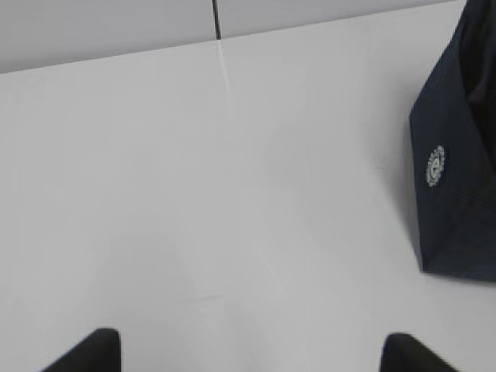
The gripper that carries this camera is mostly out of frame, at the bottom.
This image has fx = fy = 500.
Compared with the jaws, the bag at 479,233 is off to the right.
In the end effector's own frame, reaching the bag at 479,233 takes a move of 15.0 cm to the right, 4.9 cm down and 20.2 cm forward.
